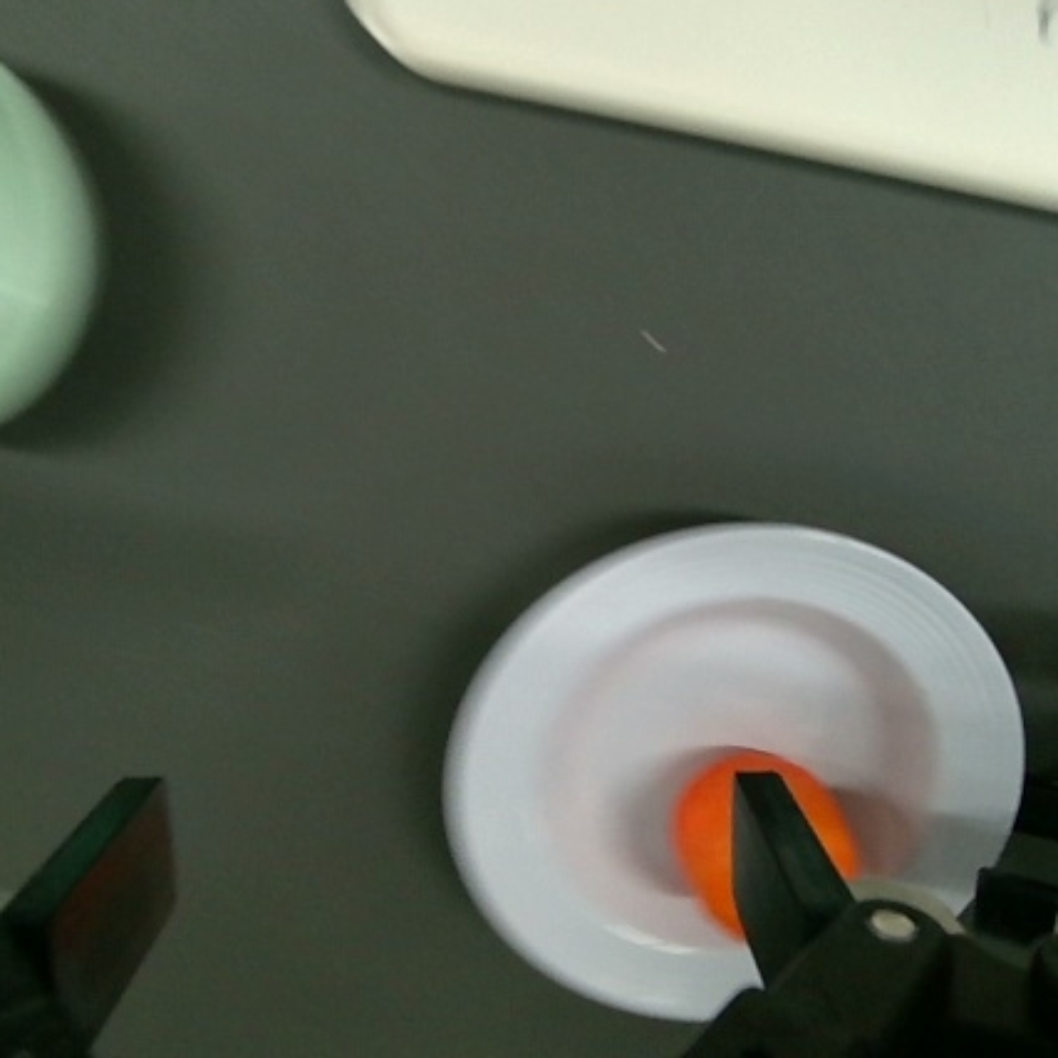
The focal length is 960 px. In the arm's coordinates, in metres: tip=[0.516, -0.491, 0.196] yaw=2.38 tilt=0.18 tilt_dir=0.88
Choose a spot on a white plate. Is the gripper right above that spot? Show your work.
White plate: at (808, 647)
Where the gripper would land: (480, 492)
Offset right in the image ~ 0.127 m
Offset up in the image ~ -0.064 m
Image right, in the arm's axes = (cos(yaw), sin(yaw)) = (cos(2.38), sin(2.38)) = (-0.724, 0.690)
Image up, in the arm's axes = (-sin(yaw), cos(yaw)) = (-0.690, -0.724)
Move = offset right * image right + offset up * image up = 0.127 * (-0.724, 0.690) + (-0.064) * (-0.690, -0.724) = (-0.048, 0.134) m
Goal = tip + move = (0.516, -0.491) + (-0.048, 0.134) = (0.468, -0.357) m
Length of the move = sqrt((-0.048)**2 + 0.134**2) = 0.142 m
Lined up (within 0.02 m)? 0.142 >= 0.02, so no
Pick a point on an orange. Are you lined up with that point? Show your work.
Orange: at (702, 816)
Where the gripper would land: (480, 492)
Offset right in the image ~ 0.084 m
Offset up in the image ~ -0.127 m
Image right, in the arm's axes = (cos(yaw), sin(yaw)) = (cos(2.38), sin(2.38)) = (-0.724, 0.690)
Image up, in the arm's axes = (-sin(yaw), cos(yaw)) = (-0.690, -0.724)
Move = offset right * image right + offset up * image up = 0.084 * (-0.724, 0.690) + (-0.127) * (-0.690, -0.724) = (0.027, 0.150) m
Goal = tip + move = (0.516, -0.491) + (0.027, 0.150) = (0.543, -0.341) m
Length of the move = sqrt(0.027**2 + 0.150**2) = 0.152 m
Lined up (within 0.02 m)? 0.152 >= 0.02, so no
